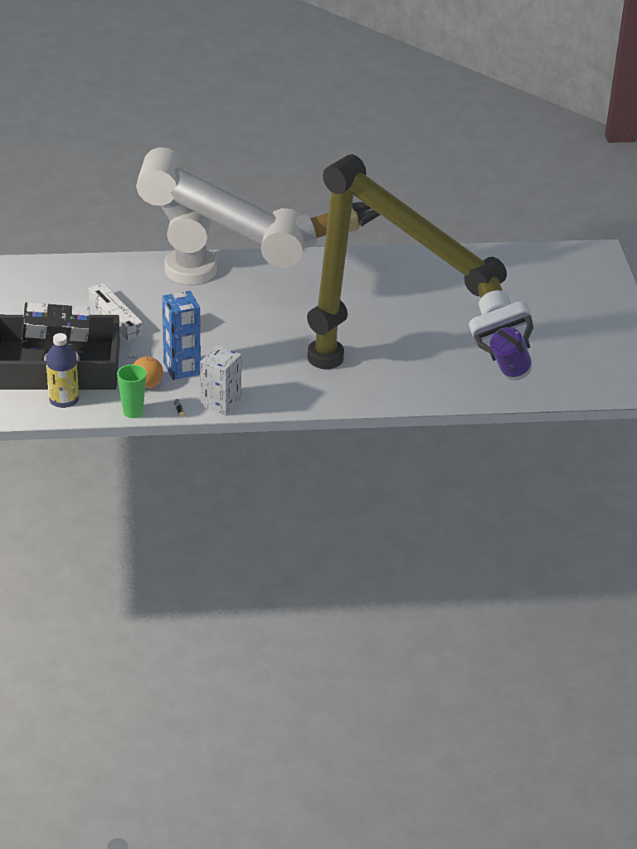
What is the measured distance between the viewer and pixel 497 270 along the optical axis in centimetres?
420.1

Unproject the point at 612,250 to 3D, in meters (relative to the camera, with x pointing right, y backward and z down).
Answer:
(0.779, -4.940, -0.460)

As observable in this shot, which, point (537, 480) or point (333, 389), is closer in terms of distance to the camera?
point (333, 389)

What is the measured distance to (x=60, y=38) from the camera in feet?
23.492

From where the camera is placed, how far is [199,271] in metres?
4.737

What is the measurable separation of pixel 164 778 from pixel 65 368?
3.178 ft

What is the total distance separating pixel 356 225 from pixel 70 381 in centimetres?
81.5

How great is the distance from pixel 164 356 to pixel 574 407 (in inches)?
38.61

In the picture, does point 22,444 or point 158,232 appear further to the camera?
point 158,232

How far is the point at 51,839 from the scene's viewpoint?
413.7 centimetres

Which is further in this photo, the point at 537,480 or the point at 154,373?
the point at 537,480

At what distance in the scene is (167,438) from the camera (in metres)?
5.263

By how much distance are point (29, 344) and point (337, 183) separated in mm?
845

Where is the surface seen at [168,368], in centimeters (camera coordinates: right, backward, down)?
(-35.7, -444.4, -13.3)

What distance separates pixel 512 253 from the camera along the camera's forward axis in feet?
16.125

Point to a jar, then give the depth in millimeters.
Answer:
[511,353], 4027 millimeters

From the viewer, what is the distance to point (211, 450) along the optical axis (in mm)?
5226

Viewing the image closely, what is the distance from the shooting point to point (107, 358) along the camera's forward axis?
4.486 meters
